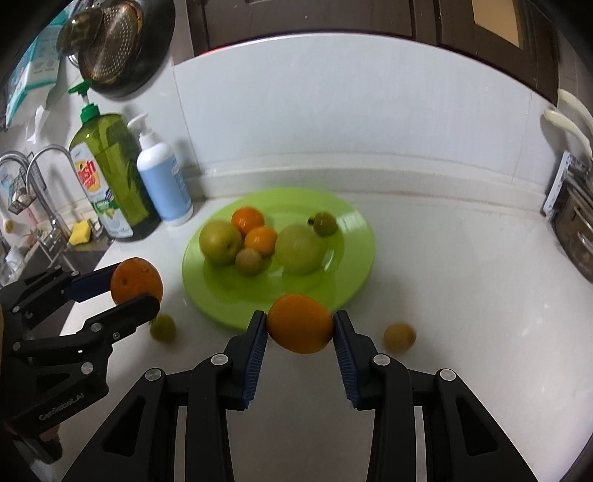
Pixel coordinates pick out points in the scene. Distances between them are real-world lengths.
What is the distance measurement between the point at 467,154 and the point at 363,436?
0.408m

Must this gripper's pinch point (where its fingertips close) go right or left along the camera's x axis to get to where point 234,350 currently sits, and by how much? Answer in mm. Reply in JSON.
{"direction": "left", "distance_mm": 28}

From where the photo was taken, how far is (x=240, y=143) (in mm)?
320

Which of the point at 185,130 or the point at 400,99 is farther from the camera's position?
the point at 185,130

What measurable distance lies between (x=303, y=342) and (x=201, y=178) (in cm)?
34.6

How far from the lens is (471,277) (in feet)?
0.701

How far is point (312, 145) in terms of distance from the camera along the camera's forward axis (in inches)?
12.40

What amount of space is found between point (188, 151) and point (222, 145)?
6.6cm

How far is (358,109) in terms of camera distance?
265mm

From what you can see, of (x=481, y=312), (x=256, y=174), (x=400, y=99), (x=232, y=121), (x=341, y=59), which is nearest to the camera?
(x=481, y=312)

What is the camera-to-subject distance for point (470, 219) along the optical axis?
0.931ft

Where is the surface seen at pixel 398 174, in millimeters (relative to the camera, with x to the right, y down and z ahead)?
(153, -124, 313)

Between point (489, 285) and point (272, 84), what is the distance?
0.380m

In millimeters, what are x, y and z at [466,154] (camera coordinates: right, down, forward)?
(275, -165, 276)

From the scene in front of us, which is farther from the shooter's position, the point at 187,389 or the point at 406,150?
the point at 406,150

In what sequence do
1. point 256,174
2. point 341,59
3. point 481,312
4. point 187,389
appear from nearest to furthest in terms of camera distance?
point 187,389
point 481,312
point 341,59
point 256,174

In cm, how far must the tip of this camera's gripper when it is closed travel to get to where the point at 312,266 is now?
9.4

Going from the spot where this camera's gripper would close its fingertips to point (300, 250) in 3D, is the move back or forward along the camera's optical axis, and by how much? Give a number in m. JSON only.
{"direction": "forward", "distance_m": 0.081}

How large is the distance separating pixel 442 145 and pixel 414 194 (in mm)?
97

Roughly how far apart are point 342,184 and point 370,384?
31.6 centimetres

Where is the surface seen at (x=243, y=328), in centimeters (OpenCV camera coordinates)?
(-4.8, 6.3, 18.5)

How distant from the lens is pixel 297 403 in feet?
0.500

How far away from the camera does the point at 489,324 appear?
0.169 meters

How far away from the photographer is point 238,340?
0.305 feet

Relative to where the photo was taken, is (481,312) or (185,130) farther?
(185,130)

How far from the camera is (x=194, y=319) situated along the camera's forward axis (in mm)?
213

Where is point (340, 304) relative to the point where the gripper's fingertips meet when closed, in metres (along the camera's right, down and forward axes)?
(0.035, 0.007, 0.063)
